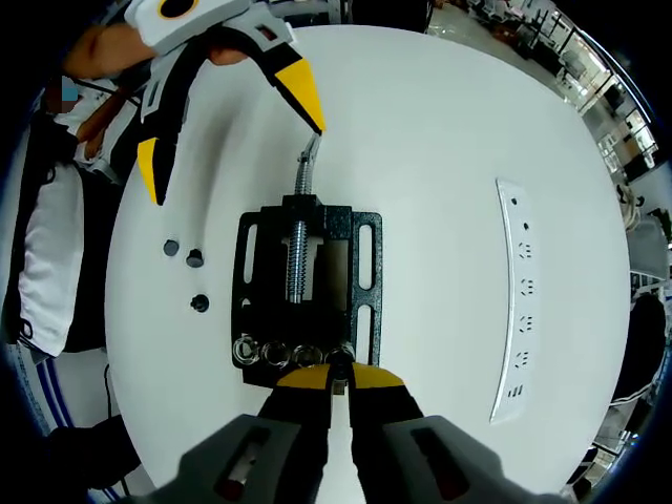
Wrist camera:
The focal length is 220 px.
Operator: depth from camera for pixel 523,261
Robot: 0.192m.
Operator: How much is the distance from pixel 435,351 to pixel 501,313?
Robot: 0.087m.
Operator: Which of these is closer to the viewer: pixel 435,351 or pixel 408,186?
Robot: Pixel 435,351.
Operator: In this picture, how far from the camera is pixel 497,362?
Robot: 0.176m.
Operator: How far is pixel 501,313 from me, looking through this camera?
Robot: 0.185m.
Operator: Looking at this photo, what's the depth of pixel 407,232?
Robot: 0.202m.
